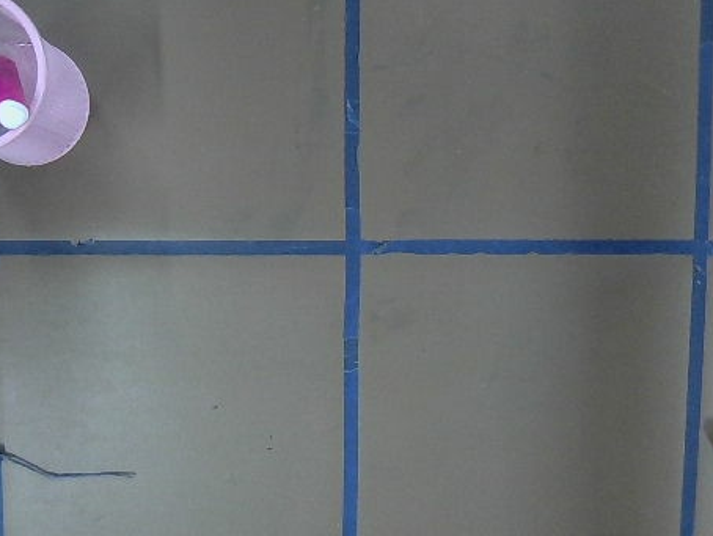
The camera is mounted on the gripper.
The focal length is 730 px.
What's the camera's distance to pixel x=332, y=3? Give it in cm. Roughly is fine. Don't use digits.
Forty-nine centimetres.
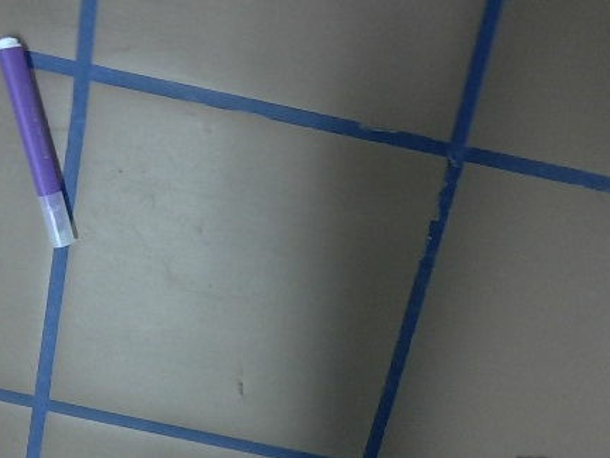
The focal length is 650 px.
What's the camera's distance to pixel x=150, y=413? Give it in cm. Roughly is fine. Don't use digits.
Forty-seven centimetres.
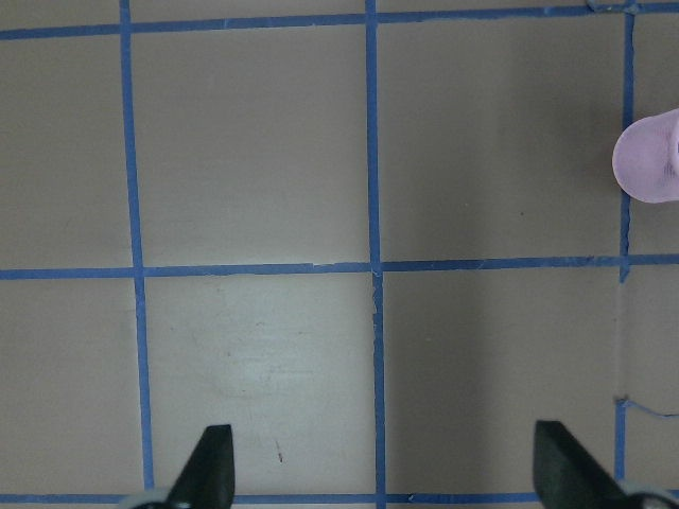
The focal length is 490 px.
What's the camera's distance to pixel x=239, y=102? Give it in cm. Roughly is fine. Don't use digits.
Forty-nine centimetres.
